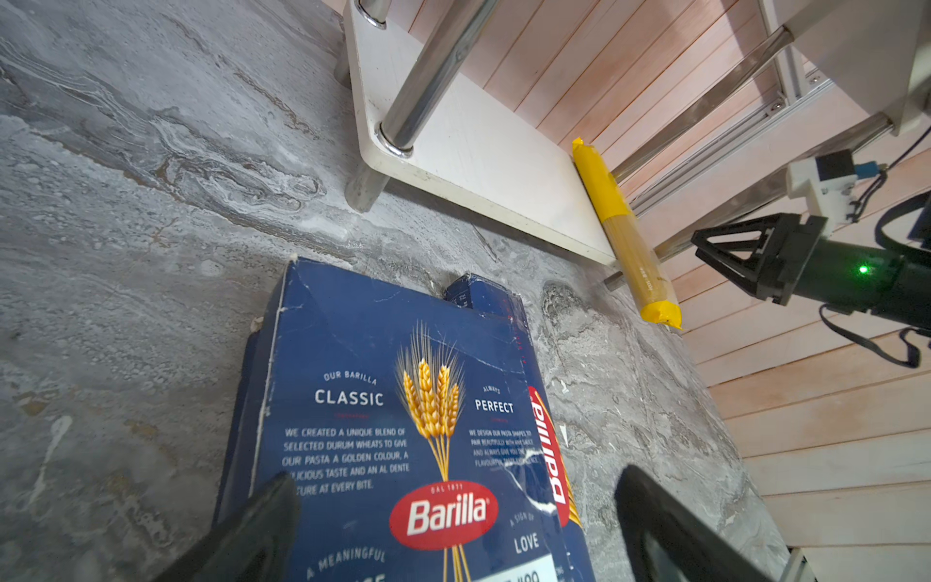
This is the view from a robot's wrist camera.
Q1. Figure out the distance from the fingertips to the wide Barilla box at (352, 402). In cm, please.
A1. 5.4 cm.

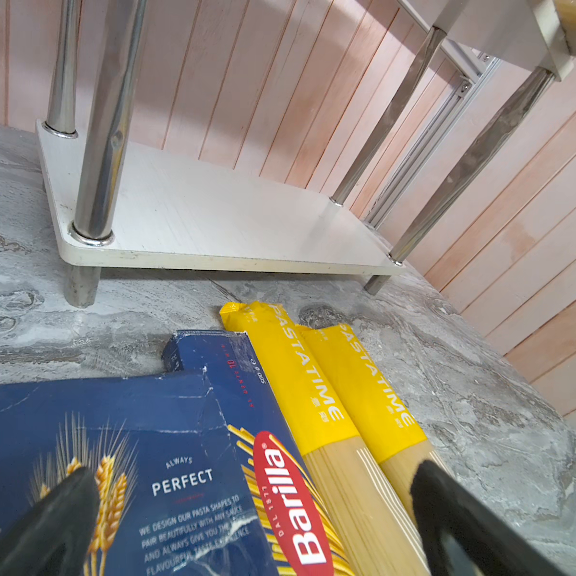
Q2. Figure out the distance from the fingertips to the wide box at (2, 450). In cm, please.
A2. 10.2 cm.

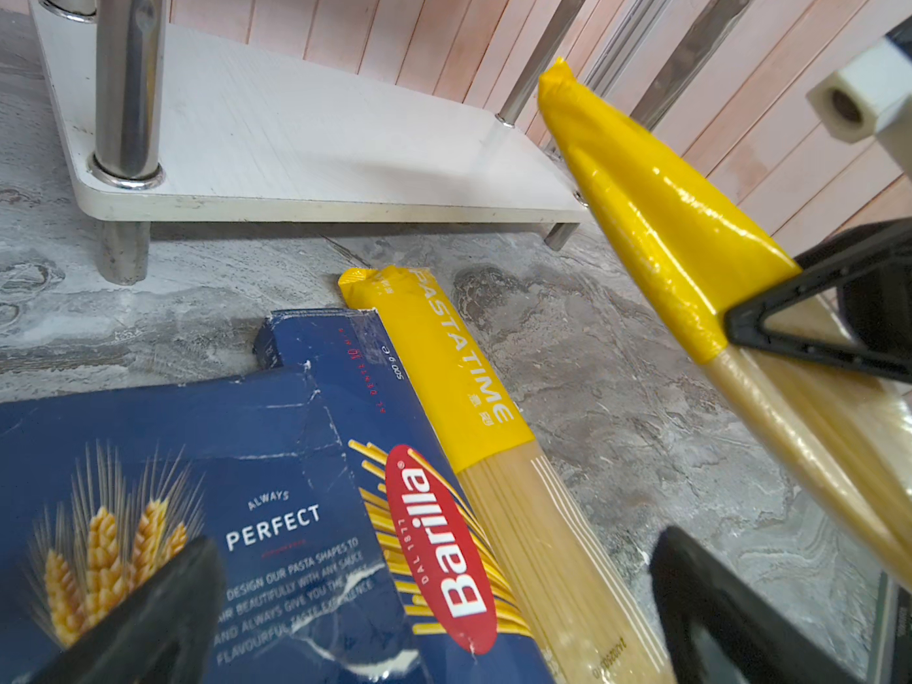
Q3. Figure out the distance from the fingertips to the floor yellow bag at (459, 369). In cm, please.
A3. 19.4 cm.

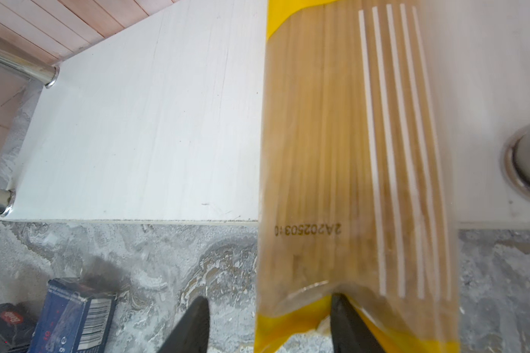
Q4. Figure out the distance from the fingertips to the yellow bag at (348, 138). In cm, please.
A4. 6.8 cm.

